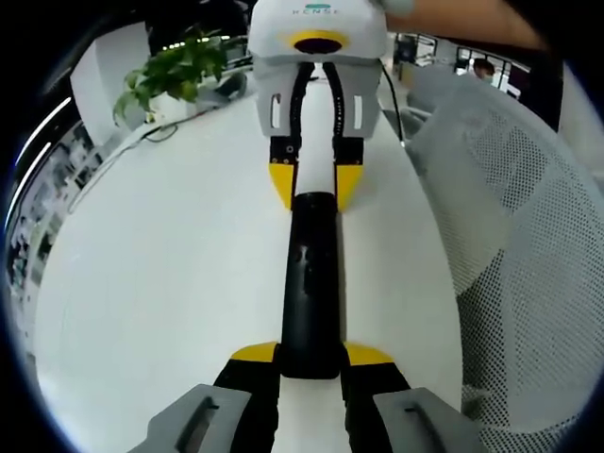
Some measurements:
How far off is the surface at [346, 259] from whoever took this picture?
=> ~16.3 cm
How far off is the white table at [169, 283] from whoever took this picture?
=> ~15.8 cm
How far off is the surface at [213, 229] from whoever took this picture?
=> ~19.0 cm
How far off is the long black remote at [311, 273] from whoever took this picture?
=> ~13.1 cm
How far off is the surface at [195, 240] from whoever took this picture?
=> ~18.4 cm
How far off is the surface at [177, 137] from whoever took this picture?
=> ~35.9 cm
